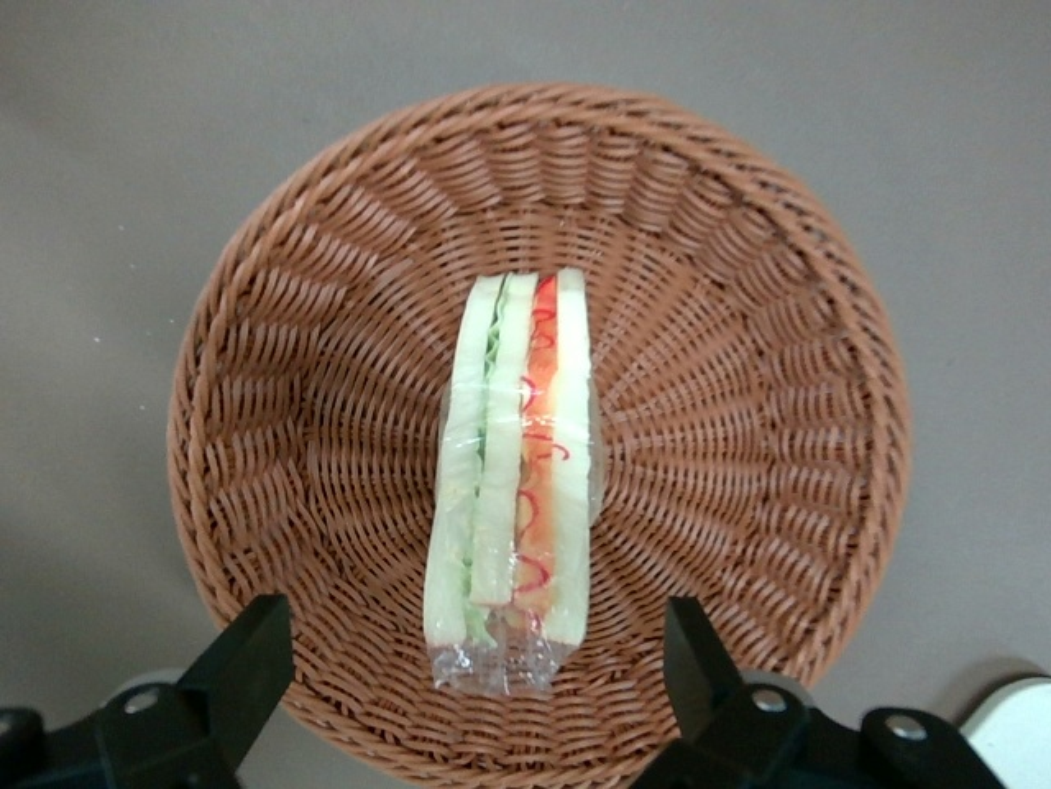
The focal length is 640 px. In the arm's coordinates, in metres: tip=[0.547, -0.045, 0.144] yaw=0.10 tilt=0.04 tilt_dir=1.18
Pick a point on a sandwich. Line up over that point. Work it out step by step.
Sandwich: at (513, 477)
Spot straight below the gripper: (486, 572)
Error right in the picture ≈ 0.008 m
Error up in the picture ≈ 0.022 m
Picture right, in the arm's axes = (cos(yaw), sin(yaw)) = (cos(0.10), sin(0.10)) = (0.995, 0.100)
Picture up, in the arm's axes = (-sin(yaw), cos(yaw)) = (-0.100, 0.995)
Move = error right × picture right + error up × picture up = 0.008 × (0.995, 0.100) + 0.022 × (-0.100, 0.995) = (0.006, 0.023) m
Goal = tip + move = (0.547, -0.045) + (0.006, 0.023) = (0.553, -0.022) m
Distance to move = √(0.006² + 0.023²) = 0.024 m
Lined up to begin with (within 0.02 m)? 0.024 ≥ 0.02, so no
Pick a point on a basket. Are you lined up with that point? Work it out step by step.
Basket: at (739, 378)
Spot straight below the gripper: (486, 572)
Error right in the picture ≈ 0.111 m
Error up in the picture ≈ 0.045 m
Picture right, in the arm's axes = (cos(yaw), sin(yaw)) = (cos(0.10), sin(0.10)) = (0.995, 0.100)
Picture up, in the arm's axes = (-sin(yaw), cos(yaw)) = (-0.100, 0.995)
Move = error right × picture right + error up × picture up = 0.111 × (0.995, 0.100) + 0.045 × (-0.100, 0.995) = (0.106, 0.056) m
Goal = tip + move = (0.547, -0.045) + (0.106, 0.056) = (0.653, 0.011) m
Distance to move = √(0.106² + 0.056²) = 0.120 m
Lined up (within 0.02 m)? 0.120 ≥ 0.02, so no
